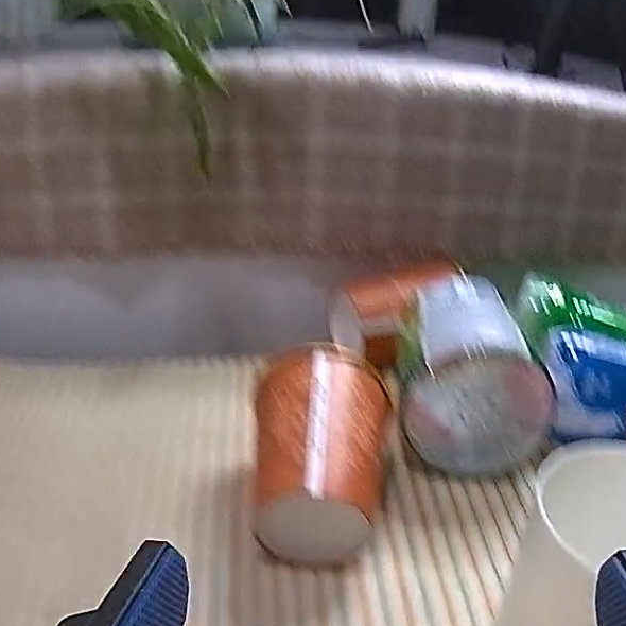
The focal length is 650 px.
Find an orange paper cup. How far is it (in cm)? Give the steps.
Position in the image: (320, 405)
Edges: (319, 565), (323, 344)
Size in pixels = √((323 - 319)² + (565 - 344)²) = 221 px
True size ≈ 10.3 cm
Distance = focal length × true size / size in pixels = 650 × 10.3 / 221 = 30.3 cm
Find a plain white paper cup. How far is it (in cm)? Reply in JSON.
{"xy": [604, 497], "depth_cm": 22.8}
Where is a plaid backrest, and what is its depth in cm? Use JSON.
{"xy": [50, 156], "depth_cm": 36.8}
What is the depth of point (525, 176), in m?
0.44
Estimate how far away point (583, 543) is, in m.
0.23
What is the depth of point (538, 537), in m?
0.19
